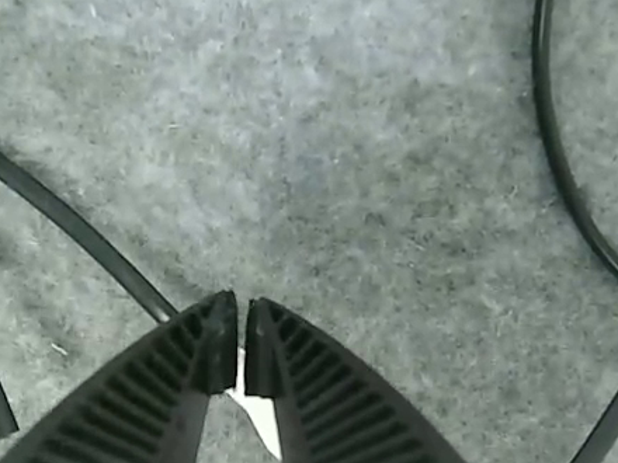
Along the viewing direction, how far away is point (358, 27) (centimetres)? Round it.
15 centimetres
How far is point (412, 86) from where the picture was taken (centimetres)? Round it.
15 centimetres
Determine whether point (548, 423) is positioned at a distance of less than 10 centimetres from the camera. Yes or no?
no
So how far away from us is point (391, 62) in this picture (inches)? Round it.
6 inches
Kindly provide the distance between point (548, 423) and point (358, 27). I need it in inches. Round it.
4 inches
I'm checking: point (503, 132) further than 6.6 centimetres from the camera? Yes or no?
yes
